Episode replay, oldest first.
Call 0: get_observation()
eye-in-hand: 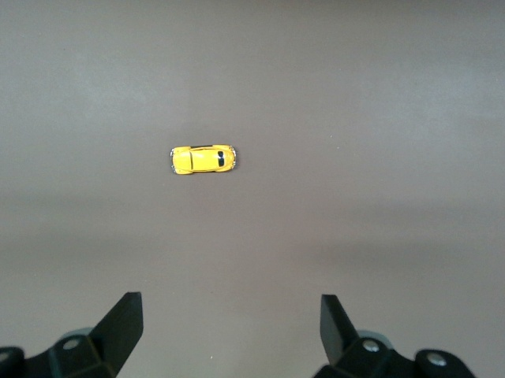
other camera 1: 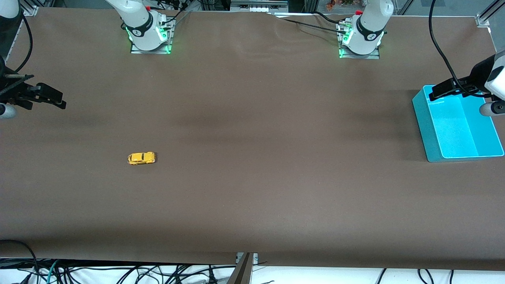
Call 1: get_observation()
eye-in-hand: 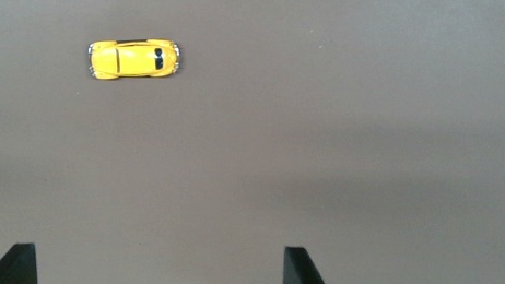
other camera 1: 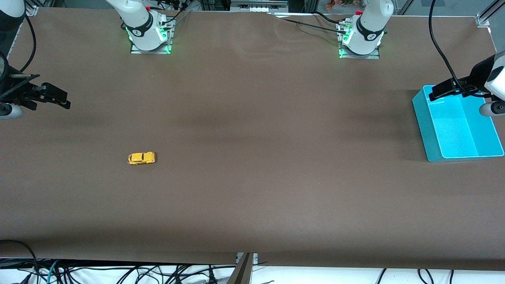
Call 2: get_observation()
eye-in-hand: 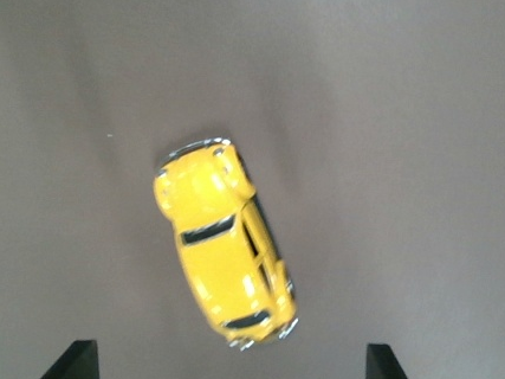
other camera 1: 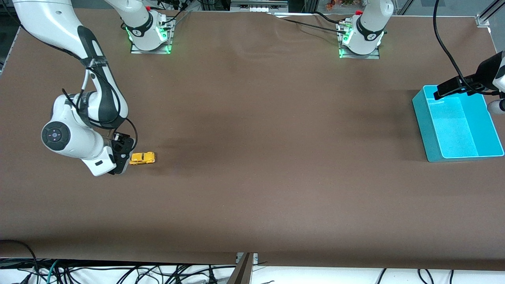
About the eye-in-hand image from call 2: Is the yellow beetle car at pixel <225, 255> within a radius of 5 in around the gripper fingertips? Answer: yes
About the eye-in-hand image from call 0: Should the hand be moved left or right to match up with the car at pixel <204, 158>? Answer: left
